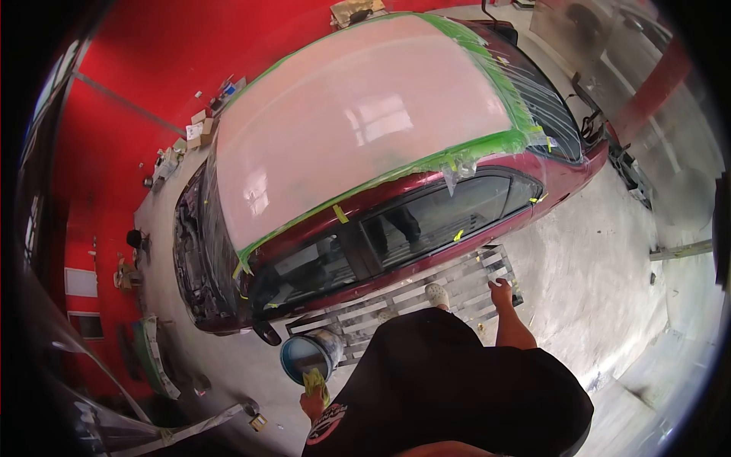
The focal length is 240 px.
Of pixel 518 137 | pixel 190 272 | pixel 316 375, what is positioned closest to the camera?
pixel 316 375

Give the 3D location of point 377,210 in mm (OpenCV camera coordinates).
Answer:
(18, -80, 823)

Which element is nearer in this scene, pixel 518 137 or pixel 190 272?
pixel 518 137

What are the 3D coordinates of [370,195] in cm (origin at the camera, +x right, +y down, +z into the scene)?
(-0.7, -12.8, 80.1)

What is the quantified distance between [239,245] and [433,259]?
45.21 inches

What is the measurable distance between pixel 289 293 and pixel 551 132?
1.92 meters

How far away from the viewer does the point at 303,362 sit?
122.3 cm

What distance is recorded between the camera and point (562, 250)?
1.87 meters

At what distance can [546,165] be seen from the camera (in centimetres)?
82.3

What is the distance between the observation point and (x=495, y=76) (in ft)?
2.50

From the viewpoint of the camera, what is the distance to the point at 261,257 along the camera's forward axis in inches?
36.81

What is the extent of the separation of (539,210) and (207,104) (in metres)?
4.83

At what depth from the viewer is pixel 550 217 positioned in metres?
1.93

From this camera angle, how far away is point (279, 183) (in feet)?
3.44

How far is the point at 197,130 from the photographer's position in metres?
3.17

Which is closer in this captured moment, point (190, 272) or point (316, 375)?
point (316, 375)

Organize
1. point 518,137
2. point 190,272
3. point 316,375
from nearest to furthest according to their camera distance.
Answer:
point 316,375
point 518,137
point 190,272

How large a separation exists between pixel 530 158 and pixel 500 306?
24.84 inches

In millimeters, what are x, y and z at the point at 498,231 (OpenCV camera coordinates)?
(718, -9, 1196)

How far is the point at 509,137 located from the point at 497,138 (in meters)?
0.05

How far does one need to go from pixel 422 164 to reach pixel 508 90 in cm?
56.9

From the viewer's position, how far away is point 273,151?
1.02 metres
